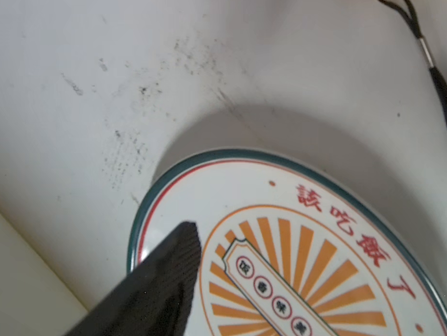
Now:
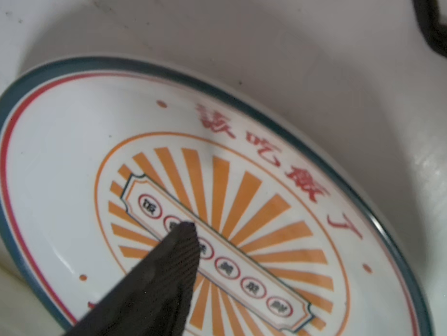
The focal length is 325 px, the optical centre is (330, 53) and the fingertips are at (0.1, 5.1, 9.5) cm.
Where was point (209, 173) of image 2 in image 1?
[296, 240]
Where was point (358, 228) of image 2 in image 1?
[413, 289]
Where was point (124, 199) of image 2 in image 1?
[224, 260]
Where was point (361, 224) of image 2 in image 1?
[416, 286]
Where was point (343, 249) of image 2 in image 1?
[399, 310]
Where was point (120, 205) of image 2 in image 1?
[220, 265]
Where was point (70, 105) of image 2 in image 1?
[204, 181]
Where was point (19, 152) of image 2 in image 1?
[158, 220]
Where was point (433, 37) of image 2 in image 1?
out of view
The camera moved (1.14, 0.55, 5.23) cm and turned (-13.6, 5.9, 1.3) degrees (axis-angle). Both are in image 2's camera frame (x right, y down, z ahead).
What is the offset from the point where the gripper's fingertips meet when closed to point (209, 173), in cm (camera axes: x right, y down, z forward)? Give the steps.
In image 1: (296, 240)
Lens distortion: small
Without the rotation = (296, 240) rotated by (13.6, -5.9, -1.3) degrees = (270, 151)
Disparity in x = 270 - 209 = 61 px
Pixels from centre = 270 - 330 = -60 px
Depth = (focal length * move right - pixels from centre * move ahead) / disparity = (325 * 1.14 - (-60) * 5.23) / 61 = (370.5 - (-313.8)) / 61 = 684.3 / 61 = 11.2 cm
Right of the camera ≈ -4.2 cm
Down from the camera ≈ 3.9 cm
Offset = (right, down, depth) - fingertips = (-4.2, 3.9, 11.2) - (0.1, 5.1, 9.5) = (-4.3, -1.2, 1.7) cm
Would the fingertips close on that exact spot? no
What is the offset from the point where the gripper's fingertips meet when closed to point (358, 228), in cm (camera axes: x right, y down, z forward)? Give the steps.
In image 1: (413, 289)
Lens distortion: small, but non-square pixels can throw off triangulation
Depth ≈ 9.6 cm
Right of the camera ≈ 0.8 cm
Down from the camera ≈ 4.8 cm
Offset = (right, down, depth) - fingertips = (0.8, 4.8, 9.6) - (0.1, 5.1, 9.5) = (0.7, -0.3, 0.1) cm
Would the fingertips close on that exact spot? yes
